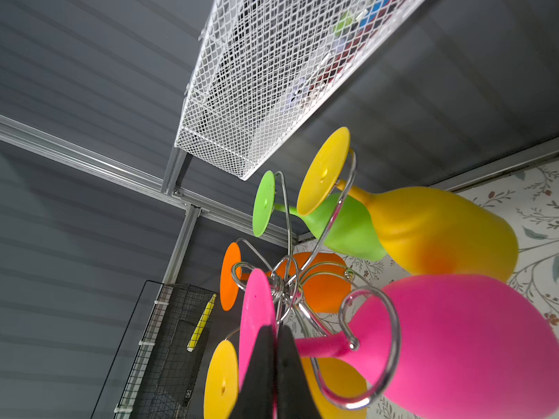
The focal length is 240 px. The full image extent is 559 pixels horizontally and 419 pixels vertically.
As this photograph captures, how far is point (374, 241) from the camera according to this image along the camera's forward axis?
28.8 cm

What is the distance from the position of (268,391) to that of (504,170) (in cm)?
49.8

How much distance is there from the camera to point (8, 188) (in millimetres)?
537

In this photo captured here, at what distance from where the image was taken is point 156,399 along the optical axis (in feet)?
1.87

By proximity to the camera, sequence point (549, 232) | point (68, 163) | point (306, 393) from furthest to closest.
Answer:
point (68, 163) > point (549, 232) > point (306, 393)

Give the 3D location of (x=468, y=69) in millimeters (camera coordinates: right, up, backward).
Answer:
(233, 162, -290)

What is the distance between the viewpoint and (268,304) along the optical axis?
106mm

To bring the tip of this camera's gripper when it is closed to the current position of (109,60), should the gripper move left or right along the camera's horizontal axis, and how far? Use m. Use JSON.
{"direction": "left", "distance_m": 0.266}

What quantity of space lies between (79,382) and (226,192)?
0.52 m

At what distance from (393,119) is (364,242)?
20.6 cm

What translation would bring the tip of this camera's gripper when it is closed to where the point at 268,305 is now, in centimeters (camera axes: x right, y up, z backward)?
(-0.3, 0.8, -1.0)

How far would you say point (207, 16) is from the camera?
282mm

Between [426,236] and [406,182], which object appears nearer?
[426,236]

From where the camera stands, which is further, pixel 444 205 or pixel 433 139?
pixel 433 139

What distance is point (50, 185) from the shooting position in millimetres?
579

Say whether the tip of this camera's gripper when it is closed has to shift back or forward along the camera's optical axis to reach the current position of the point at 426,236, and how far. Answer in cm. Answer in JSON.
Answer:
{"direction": "forward", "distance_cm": 9.2}

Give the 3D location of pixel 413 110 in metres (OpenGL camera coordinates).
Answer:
(0.199, 0.140, -0.351)

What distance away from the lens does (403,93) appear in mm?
331

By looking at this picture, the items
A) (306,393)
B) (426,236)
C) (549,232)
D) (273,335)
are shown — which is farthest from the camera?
(549,232)

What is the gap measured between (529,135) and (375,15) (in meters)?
0.37

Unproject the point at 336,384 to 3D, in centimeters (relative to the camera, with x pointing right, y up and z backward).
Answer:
(6.2, -17.9, -26.1)

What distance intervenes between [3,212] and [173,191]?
36.1 centimetres

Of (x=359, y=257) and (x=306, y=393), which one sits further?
(x=359, y=257)

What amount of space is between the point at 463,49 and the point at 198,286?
73.2 centimetres

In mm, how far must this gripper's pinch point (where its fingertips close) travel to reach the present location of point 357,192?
144

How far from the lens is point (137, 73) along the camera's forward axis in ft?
1.23

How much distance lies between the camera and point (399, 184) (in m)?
0.52
